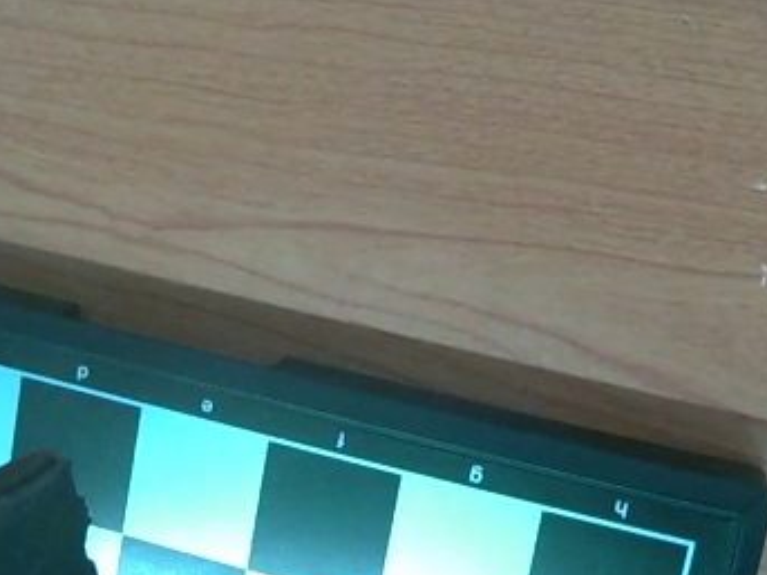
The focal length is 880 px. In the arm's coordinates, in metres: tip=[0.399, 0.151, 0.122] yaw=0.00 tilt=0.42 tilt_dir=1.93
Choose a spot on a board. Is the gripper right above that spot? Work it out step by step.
Board: at (345, 558)
Where the gripper would land: (545, 325)
Offset right in the image ≈ -0.043 m
Offset up in the image ≈ -0.052 m
Image right, in the arm's axes = (cos(yaw), sin(yaw)) = (cos(0.00), sin(0.00)) = (1.000, 0.000)
Image up, in the arm's axes = (-sin(yaw), cos(yaw)) = (0.000, 1.000)
Move = offset right · image right + offset up · image up = -0.043 · (1.000, 0.000) + (-0.052) · (0.000, 1.000) = (-0.043, -0.052) m
Target = tip + move = (0.399, 0.151) + (-0.043, -0.052) = (0.356, 0.099) m
Distance to move = √((-0.043)² + (-0.052)²) = 0.067 m
Lined up (within 0.02 m)? 0.067 ≥ 0.02, so no
